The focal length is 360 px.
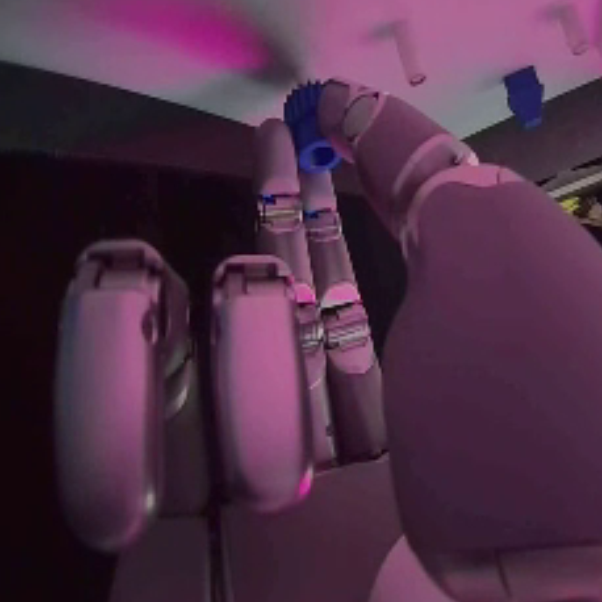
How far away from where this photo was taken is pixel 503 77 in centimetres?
15.1

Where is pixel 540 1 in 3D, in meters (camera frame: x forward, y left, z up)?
(0.094, -0.088, 0.094)

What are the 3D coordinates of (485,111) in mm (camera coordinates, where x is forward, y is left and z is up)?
(190, -114, 97)

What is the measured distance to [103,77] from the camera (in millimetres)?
97

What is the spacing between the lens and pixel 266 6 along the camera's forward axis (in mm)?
90

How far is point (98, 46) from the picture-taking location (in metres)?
0.085

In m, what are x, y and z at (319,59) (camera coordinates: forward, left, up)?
(0.118, -0.004, 0.070)

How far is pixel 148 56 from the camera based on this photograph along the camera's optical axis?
3.78 inches

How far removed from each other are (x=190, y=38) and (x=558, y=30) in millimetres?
155

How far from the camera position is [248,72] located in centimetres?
11.7

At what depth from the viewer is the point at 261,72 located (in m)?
0.118

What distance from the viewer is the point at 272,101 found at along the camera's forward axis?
136mm

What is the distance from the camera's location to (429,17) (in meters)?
0.104
